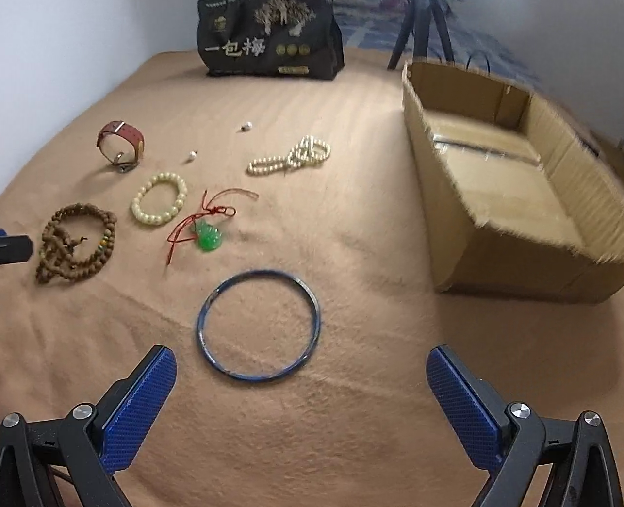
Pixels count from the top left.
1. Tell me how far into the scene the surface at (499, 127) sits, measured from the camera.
11.4 in
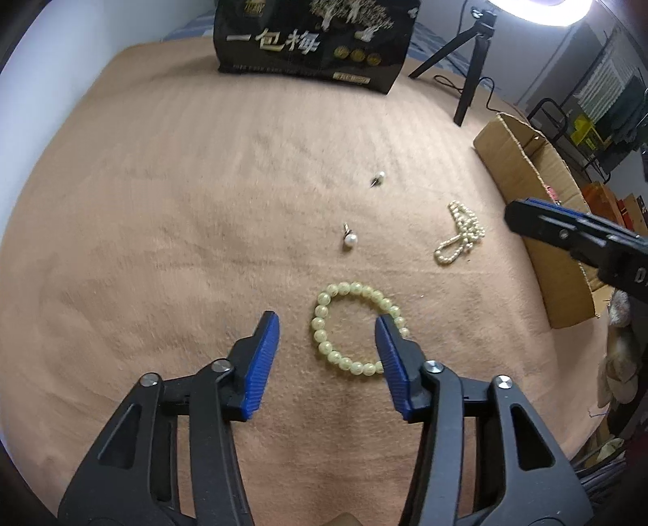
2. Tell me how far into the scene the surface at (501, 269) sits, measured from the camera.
7.5 in
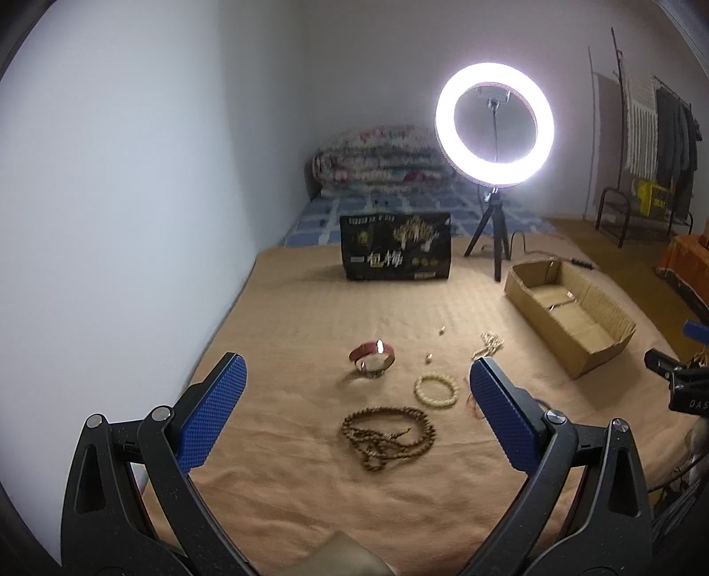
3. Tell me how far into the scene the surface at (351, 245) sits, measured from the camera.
23.0 in
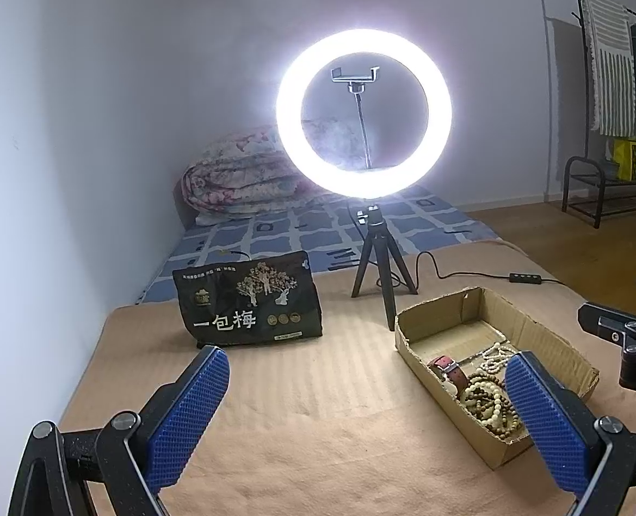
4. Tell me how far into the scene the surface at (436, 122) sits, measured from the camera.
17.6 in
